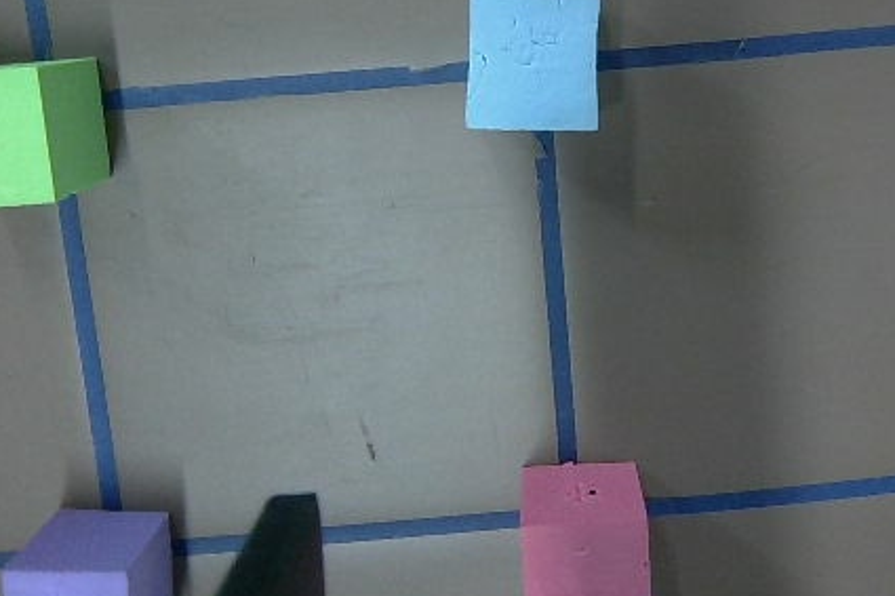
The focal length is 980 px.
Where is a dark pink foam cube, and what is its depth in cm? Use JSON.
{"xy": [588, 550], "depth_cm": 46.6}
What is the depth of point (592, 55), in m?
0.421
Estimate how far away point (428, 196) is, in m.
0.490
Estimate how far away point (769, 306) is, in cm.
50.2
